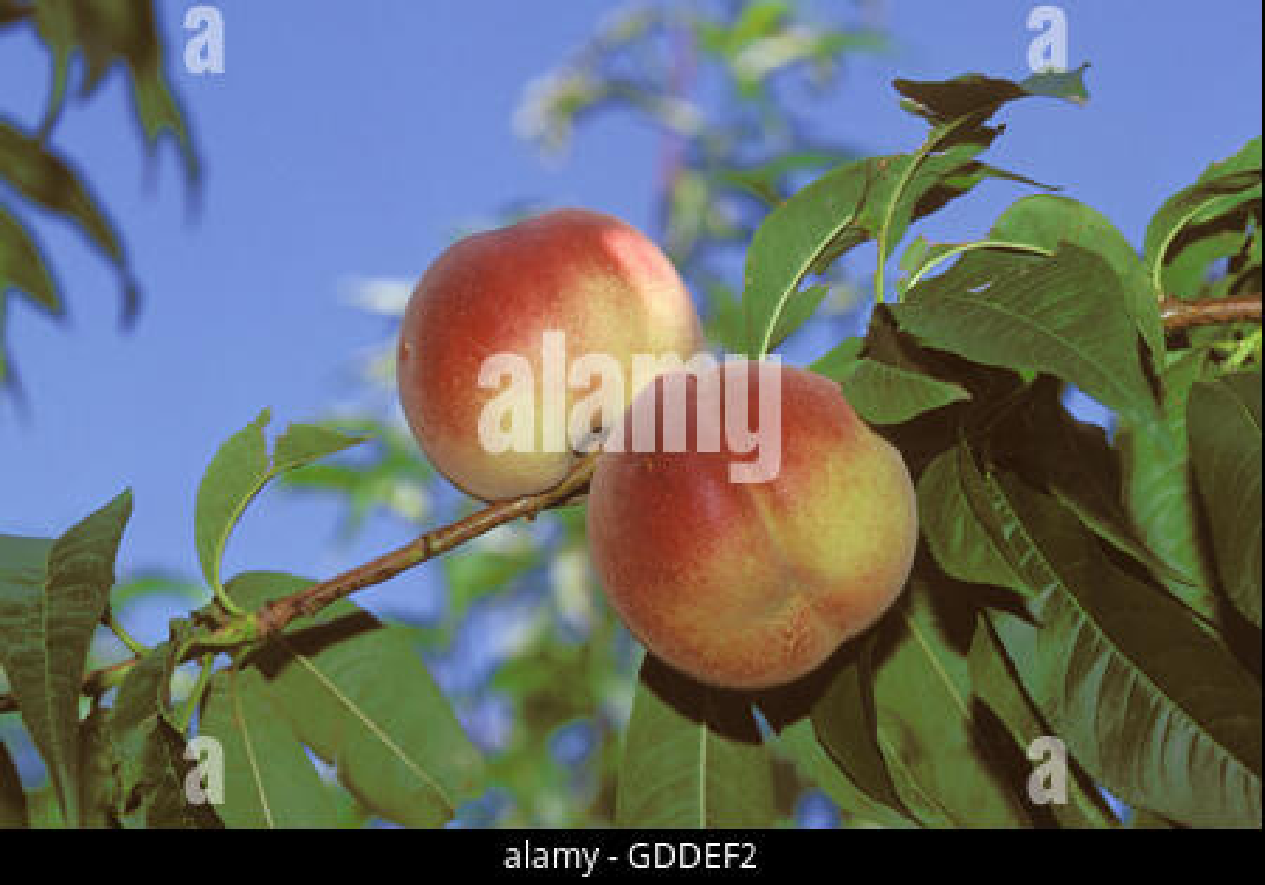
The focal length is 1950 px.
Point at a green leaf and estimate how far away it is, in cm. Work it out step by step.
Location: (1035, 321)
Opposite edges: (915, 287), (1137, 352)
Apparent span = sqrt((1137 - 915)^2 + (352 - 287)^2) = 231 px
True span ≈ 4.6 cm
Distance = focal length * true span / apparent span = 1950 * 4.6 / 231 = 38.8 cm
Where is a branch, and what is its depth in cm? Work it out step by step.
Location: (420, 552)
Opposite edges: (257, 625), (591, 473)
Apparent span = sqrt((591 - 257)^2 + (625 - 473)^2) = 367 px
True span ≈ 8.7 cm
Distance = focal length * true span / apparent span = 1950 * 8.7 / 367 = 46.2 cm
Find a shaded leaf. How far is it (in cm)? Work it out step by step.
Location: (1134, 675)
Opposite edges: (1002, 479), (1241, 824)
Apparent span = sqrt((1241 - 1002)^2 + (824 - 479)^2) = 420 px
True span ≈ 8.9 cm
Distance = focal length * true span / apparent span = 1950 * 8.9 / 420 = 41.3 cm
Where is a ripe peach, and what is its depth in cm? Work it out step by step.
Location: (751, 535)
Opposite edges: (597, 568), (912, 495)
Apparent span = sqrt((912 - 597)^2 + (568 - 495)^2) = 323 px
True span ≈ 7.2 cm
Distance = focal length * true span / apparent span = 1950 * 7.2 / 323 = 43.5 cm
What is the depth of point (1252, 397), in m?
0.40
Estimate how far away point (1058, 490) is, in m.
0.44
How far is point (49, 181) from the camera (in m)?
0.51
